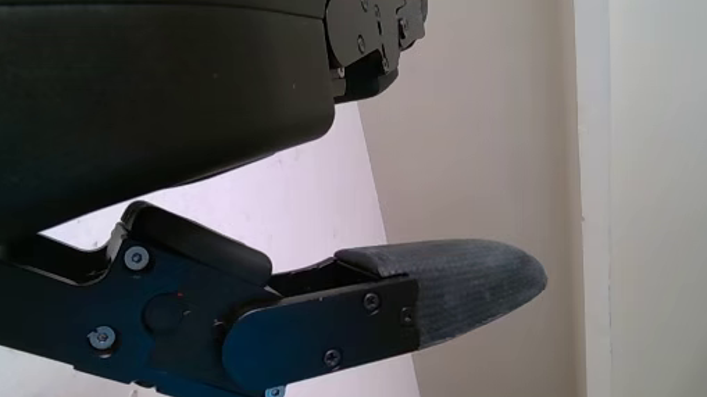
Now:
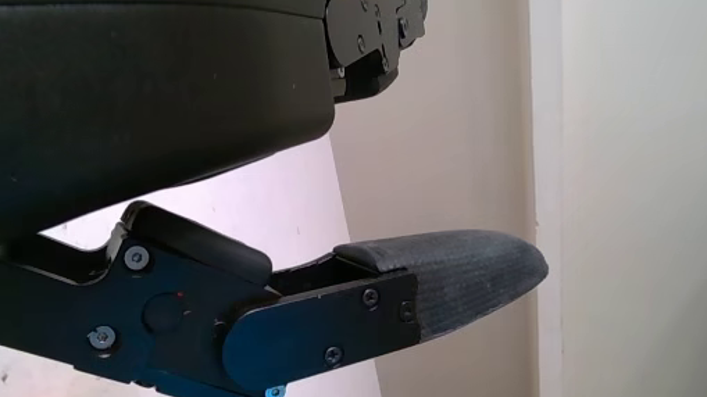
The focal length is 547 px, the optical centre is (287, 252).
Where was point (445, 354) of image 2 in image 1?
[484, 355]
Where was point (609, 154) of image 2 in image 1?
[659, 144]
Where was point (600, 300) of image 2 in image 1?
[651, 297]
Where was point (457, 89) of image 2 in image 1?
[495, 80]
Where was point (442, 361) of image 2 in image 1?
[482, 362]
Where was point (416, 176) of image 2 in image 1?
[452, 172]
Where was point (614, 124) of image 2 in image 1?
[666, 111]
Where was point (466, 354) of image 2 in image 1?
[507, 355]
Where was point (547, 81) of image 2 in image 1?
[594, 68]
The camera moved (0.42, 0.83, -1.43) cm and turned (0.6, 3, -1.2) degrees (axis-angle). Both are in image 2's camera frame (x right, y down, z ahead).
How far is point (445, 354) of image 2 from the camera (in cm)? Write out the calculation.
In image 1: (484, 355)
Lens distortion: small
Corrected for the turn = (484, 355) rotated by (-0.6, -3, 1.2) degrees = (450, 363)
Shift in y = 363 - 354 = 9 px, too small to triangulate
Estimated depth ≈ 71.4 cm
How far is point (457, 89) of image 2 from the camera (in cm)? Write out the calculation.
In image 1: (495, 80)
Lens distortion: small
Corrected for the turn = (495, 80) rotated by (-0.6, -3, 1.2) degrees = (466, 93)
Shift in x = 466 - 457 = 9 px, too small to triangulate
Estimated depth ≈ 55.4 cm
